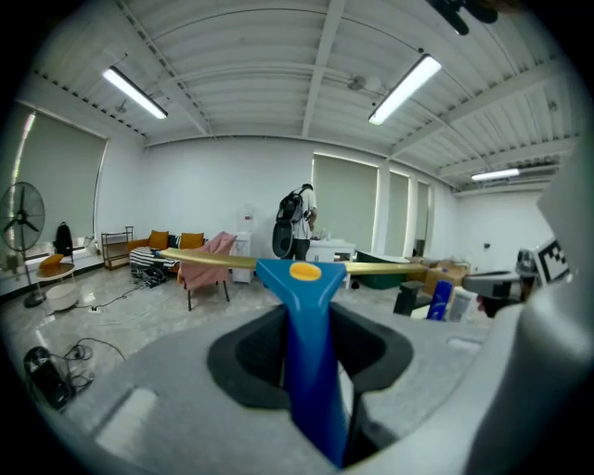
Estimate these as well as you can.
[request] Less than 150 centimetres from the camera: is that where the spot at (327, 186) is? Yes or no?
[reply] No
